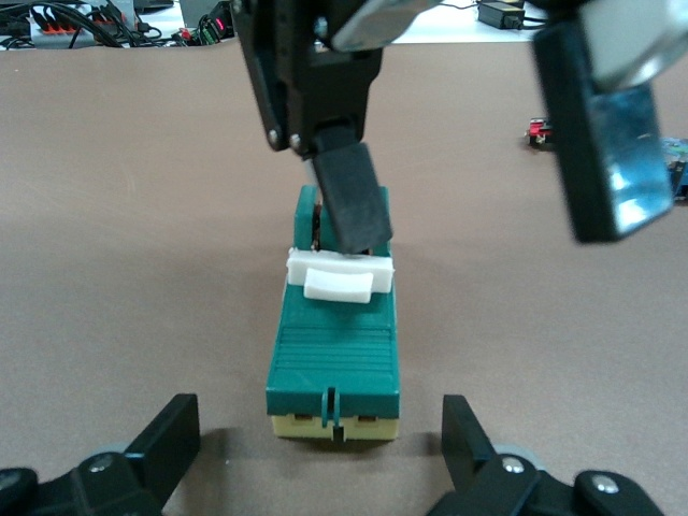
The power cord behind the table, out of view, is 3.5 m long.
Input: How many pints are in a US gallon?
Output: There are 8 pints in a US gallon.
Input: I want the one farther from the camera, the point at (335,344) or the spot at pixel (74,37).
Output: The spot at pixel (74,37)
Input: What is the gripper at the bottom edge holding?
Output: It isn't holding anything.
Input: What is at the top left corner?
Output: A tangle of dark cables
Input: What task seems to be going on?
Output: Robot arms handling a small device
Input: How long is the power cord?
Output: The power cord is 3.5 m long.
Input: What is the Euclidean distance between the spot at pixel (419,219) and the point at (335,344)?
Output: About 137 mm
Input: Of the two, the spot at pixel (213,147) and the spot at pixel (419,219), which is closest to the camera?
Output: The spot at pixel (419,219)
